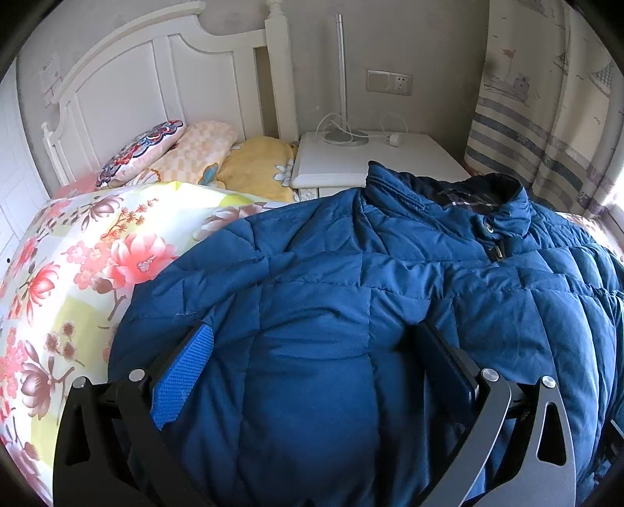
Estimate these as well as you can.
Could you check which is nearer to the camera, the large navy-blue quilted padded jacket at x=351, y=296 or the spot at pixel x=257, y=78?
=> It's the large navy-blue quilted padded jacket at x=351, y=296.
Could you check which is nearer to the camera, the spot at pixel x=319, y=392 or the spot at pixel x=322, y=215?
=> It's the spot at pixel x=319, y=392.
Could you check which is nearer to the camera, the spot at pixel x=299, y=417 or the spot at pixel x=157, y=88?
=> It's the spot at pixel x=299, y=417.
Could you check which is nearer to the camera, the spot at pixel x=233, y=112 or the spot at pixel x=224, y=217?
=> It's the spot at pixel x=224, y=217.
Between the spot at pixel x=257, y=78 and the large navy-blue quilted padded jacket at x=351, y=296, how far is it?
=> Around 33.8 in.
